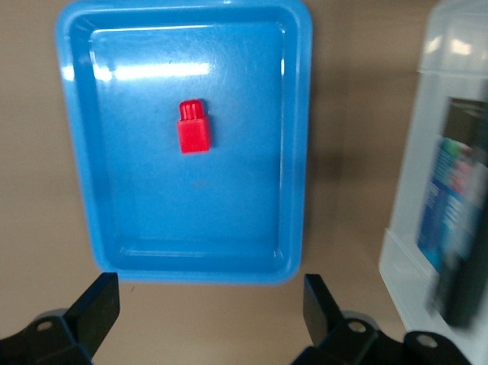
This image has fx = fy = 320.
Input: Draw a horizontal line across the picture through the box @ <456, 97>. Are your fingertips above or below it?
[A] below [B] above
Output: A
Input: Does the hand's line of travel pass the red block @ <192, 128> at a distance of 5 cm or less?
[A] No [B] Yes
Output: A
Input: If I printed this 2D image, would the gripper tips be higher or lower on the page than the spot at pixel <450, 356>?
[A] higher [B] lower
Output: A
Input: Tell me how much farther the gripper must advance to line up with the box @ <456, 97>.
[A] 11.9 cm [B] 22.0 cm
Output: A
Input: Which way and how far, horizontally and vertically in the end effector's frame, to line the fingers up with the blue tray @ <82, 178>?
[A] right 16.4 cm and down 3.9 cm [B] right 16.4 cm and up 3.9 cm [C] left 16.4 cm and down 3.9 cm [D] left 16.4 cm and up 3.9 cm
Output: D
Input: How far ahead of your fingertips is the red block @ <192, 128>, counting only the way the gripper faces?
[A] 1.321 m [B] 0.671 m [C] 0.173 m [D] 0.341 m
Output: C
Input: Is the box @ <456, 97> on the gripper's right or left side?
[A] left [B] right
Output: B
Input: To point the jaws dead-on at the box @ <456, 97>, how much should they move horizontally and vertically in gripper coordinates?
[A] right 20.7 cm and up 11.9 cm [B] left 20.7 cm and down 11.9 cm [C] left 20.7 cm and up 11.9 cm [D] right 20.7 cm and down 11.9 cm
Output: A
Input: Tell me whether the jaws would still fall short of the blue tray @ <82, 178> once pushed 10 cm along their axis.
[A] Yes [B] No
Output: A
